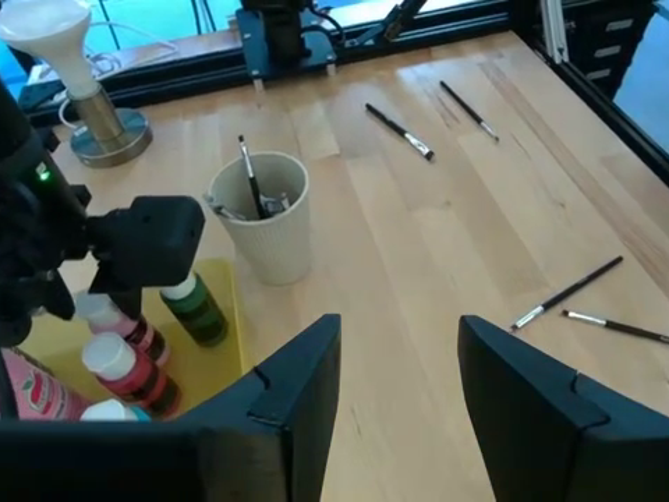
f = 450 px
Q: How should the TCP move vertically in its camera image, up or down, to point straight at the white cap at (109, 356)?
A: down
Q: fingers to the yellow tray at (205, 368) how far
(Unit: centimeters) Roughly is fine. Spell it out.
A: thirty-three centimetres
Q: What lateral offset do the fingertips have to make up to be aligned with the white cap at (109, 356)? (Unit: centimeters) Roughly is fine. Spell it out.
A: seventeen centimetres to the left
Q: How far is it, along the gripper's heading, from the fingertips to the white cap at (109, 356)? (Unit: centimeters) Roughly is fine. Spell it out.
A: sixteen centimetres
